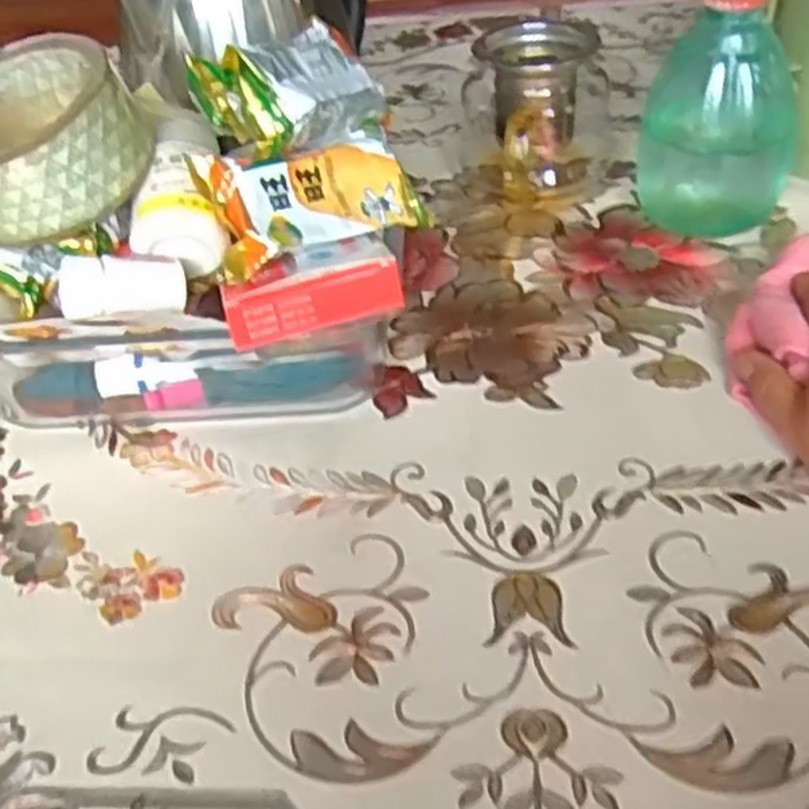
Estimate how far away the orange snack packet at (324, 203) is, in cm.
39.5
